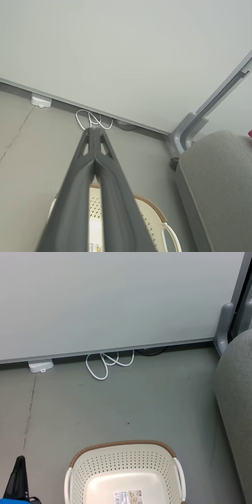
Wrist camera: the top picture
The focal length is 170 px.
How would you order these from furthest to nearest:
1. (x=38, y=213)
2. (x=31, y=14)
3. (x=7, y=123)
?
(x=7, y=123) > (x=31, y=14) > (x=38, y=213)

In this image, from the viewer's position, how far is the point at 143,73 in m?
0.722

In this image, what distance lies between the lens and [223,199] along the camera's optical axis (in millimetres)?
522

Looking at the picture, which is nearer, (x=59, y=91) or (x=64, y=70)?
(x=64, y=70)

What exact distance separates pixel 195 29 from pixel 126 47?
24.9 cm

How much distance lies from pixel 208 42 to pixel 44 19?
605 millimetres

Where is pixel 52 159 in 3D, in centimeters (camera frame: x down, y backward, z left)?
(12.1, -58.9, 26.3)

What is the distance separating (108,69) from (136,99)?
0.199 m

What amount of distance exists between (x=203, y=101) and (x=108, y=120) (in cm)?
46.3

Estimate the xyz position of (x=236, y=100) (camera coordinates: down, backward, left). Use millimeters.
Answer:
(-118, -874, -514)

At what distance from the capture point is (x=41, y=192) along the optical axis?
0.489 metres

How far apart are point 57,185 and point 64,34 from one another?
20.69 inches

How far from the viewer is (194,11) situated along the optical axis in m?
0.597

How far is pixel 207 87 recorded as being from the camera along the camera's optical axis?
2.638 feet

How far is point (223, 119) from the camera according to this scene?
0.944m

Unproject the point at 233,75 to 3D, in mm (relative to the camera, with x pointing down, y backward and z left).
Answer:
(-216, -782, -450)

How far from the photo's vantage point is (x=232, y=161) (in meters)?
0.555

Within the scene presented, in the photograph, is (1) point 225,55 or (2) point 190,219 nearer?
(2) point 190,219

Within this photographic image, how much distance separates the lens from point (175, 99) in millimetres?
827

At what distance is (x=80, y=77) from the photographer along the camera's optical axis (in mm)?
694

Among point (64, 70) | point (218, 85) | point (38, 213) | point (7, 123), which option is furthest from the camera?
point (218, 85)

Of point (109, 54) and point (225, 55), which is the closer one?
point (109, 54)

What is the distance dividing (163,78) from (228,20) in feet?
0.942
